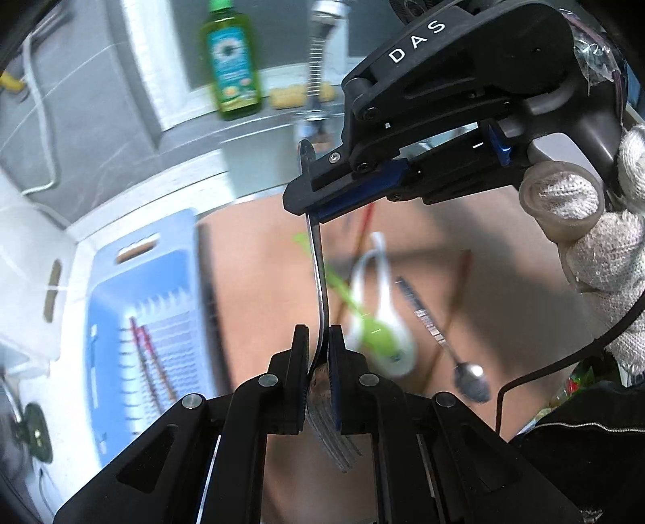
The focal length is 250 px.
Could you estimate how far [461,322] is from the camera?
235 millimetres

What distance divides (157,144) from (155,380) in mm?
368

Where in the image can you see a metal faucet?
(314,66)

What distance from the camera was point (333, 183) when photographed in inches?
4.07

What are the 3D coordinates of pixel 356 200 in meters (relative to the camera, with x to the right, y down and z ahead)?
(0.017, -0.030, 0.108)

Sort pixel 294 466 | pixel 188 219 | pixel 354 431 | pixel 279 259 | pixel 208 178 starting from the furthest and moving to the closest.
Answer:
pixel 208 178 > pixel 279 259 > pixel 188 219 > pixel 294 466 > pixel 354 431

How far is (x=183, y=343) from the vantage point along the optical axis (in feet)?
0.783

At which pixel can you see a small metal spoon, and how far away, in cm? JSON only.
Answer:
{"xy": [468, 379], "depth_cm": 20.2}

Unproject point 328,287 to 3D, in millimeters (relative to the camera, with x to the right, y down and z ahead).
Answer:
(11, 21, 261)

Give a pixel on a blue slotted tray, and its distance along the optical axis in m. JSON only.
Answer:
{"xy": [121, 306], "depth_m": 0.236}

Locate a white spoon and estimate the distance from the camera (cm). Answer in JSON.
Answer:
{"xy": [387, 323], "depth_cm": 24.0}

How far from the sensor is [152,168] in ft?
1.118

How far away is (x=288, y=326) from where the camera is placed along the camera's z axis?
0.245m

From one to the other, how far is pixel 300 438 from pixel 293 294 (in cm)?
14.6

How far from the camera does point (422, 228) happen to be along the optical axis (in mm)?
298

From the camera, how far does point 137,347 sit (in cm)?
23.5

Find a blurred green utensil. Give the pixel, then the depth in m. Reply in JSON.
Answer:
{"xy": [346, 297], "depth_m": 0.256}

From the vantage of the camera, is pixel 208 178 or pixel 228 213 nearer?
pixel 228 213

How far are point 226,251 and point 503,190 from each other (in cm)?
43.5

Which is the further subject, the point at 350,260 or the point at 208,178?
the point at 208,178

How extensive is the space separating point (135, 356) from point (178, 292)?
0.105 metres

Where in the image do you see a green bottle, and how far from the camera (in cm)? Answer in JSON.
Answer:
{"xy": [232, 65], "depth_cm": 27.6}

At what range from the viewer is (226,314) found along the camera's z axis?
9.92 inches
